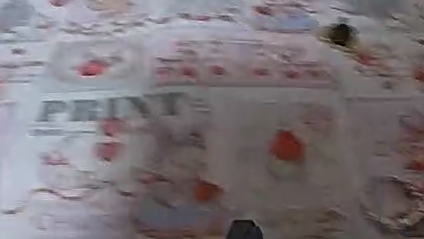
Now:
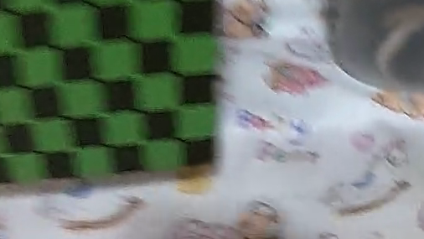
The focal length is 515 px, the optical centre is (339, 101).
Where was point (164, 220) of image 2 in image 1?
out of view
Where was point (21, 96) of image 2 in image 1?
out of view
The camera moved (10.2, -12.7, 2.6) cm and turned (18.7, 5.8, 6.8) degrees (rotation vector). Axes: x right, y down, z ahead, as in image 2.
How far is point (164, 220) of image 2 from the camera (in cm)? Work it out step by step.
Match in image 1: out of view, so can't triangulate
Estimated depth ≈ 21.5 cm
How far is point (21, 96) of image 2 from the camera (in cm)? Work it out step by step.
Match in image 1: out of view, so can't triangulate
Estimated depth ≈ 14.7 cm
